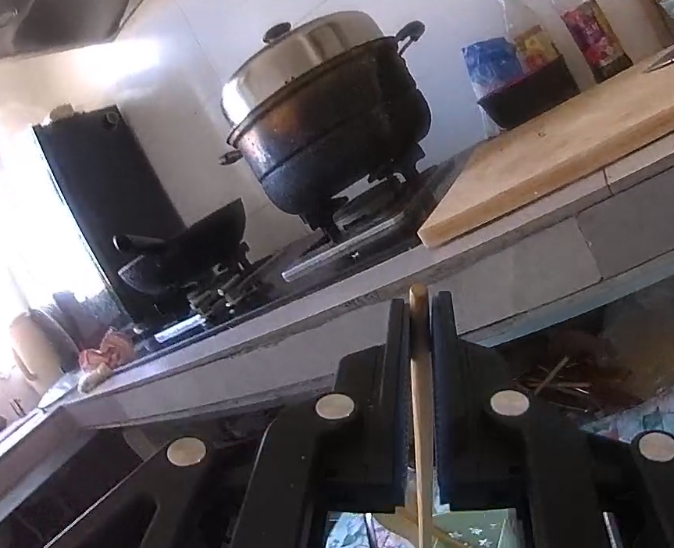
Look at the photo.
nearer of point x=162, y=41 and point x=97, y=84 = point x=162, y=41
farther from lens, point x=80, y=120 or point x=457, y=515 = point x=80, y=120
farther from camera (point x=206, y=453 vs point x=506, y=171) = point x=506, y=171
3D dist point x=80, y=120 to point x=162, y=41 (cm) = 31.9
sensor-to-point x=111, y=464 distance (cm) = 118.6
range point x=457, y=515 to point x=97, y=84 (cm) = 149.0
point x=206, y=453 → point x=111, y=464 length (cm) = 137.3
